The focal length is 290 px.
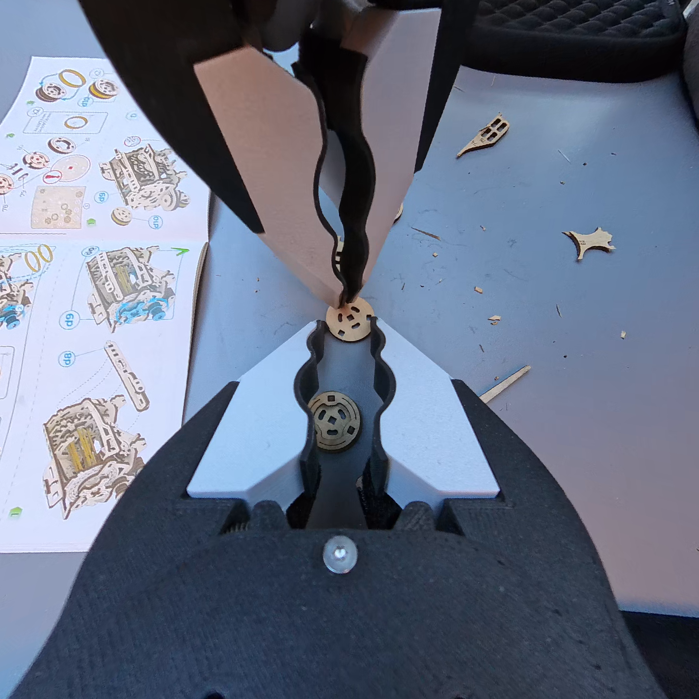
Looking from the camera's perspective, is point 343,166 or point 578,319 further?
point 578,319

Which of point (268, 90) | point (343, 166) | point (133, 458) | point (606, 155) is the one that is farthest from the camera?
point (606, 155)

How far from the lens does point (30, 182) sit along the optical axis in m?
0.17

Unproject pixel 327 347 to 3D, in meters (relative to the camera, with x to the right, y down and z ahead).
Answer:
(-0.011, -0.001, 0.153)

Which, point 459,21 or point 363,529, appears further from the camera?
point 363,529

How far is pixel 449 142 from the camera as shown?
19.4cm

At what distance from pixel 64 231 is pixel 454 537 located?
23.4cm

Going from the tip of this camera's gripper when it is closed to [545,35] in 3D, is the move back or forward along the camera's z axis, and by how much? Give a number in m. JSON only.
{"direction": "forward", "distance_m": 0.045}

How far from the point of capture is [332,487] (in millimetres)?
134

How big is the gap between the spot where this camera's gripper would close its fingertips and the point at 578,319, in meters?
0.13

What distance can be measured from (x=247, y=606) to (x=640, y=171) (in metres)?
0.29

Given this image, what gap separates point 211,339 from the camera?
153 millimetres

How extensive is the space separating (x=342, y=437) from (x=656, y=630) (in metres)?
0.14

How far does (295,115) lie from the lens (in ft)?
0.24

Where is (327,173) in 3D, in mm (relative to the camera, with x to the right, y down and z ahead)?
(-9, -76, 127)

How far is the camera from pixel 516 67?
8.26 inches

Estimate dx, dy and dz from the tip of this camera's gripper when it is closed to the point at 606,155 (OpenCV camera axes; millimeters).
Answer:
(170, -114, 41)

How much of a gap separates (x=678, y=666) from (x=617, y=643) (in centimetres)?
11.7

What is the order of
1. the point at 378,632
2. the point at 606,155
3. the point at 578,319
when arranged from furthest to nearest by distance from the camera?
the point at 606,155, the point at 578,319, the point at 378,632

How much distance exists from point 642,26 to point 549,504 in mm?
330

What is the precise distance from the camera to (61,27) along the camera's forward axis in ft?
0.71

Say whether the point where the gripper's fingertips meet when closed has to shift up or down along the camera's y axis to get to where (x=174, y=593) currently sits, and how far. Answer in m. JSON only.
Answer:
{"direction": "down", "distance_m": 0.052}

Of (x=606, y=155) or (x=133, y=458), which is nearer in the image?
(x=133, y=458)

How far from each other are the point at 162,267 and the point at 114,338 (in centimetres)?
4.4

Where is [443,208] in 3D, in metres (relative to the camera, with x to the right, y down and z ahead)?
(0.058, -0.087, 0.180)

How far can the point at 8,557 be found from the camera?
12.3cm

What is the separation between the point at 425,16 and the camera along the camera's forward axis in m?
0.07
